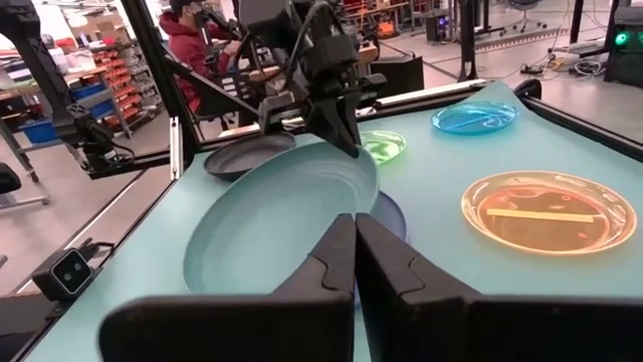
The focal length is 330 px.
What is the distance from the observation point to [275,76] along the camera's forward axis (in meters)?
1.936

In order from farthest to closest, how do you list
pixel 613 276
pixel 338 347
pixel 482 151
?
pixel 482 151 → pixel 613 276 → pixel 338 347

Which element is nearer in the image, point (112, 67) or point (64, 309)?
point (64, 309)

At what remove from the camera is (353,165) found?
1.328 feet

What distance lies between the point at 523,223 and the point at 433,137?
279 mm

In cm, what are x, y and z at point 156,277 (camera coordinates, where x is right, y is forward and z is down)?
(-20.4, 40.4, 12.1)

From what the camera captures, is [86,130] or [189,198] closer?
[189,198]

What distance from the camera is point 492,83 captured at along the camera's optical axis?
0.748 m

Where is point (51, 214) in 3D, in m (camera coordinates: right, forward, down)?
(-2.183, 2.633, 0.283)

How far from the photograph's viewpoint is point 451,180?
0.461m

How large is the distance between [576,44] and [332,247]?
4.692 metres

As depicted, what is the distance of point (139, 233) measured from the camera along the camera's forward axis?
0.513m

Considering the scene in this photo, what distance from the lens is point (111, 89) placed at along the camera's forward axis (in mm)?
3736

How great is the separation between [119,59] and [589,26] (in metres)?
5.706

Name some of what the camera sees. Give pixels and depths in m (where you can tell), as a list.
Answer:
- lime-green plate (382, 148): 0.600 m
- person (196, 45)

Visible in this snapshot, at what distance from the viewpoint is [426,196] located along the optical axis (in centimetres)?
43.8

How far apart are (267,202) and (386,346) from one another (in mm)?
370

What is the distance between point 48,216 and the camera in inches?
102.42
